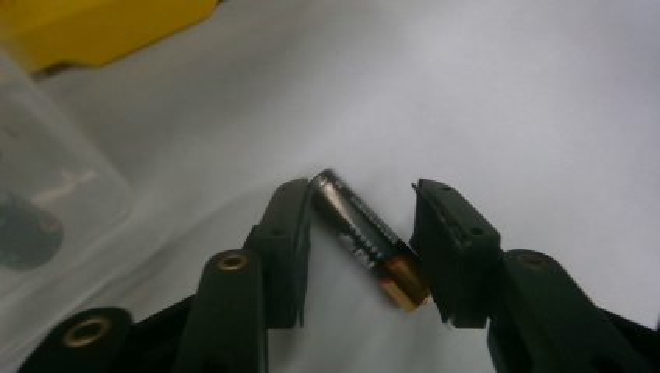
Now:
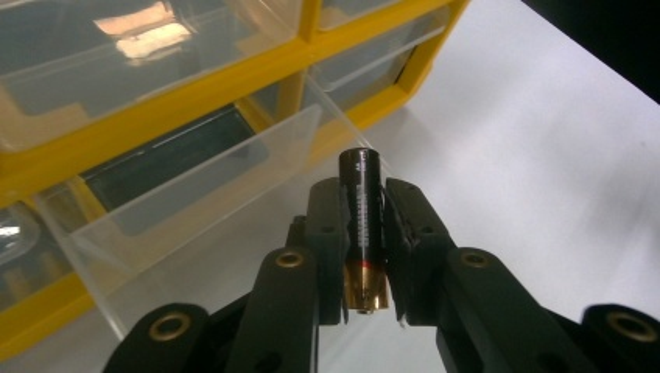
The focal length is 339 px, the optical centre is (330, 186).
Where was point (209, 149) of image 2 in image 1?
out of view
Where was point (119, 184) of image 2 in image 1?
out of view
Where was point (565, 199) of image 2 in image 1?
[644, 104]
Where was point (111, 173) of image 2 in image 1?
out of view
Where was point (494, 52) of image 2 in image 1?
out of view
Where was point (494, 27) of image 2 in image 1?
out of view
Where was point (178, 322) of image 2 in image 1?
on the gripper
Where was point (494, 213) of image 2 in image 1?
[504, 132]
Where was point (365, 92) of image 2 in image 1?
out of view
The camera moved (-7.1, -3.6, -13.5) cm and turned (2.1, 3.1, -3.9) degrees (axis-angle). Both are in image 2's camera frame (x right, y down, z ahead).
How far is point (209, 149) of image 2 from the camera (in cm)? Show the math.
Same point in image 1: out of view, so can't triangulate
Depth by eye ~ 24.2 cm
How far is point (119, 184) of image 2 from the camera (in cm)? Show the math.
Same point in image 1: out of view, so can't triangulate
Depth by eye ~ 21.9 cm
